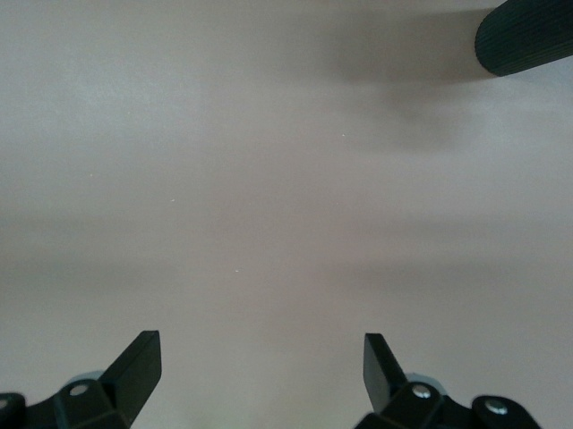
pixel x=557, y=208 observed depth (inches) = 22
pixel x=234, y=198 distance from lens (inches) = 22
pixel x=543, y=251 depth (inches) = 22
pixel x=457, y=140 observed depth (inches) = 21
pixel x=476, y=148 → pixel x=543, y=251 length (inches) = 8
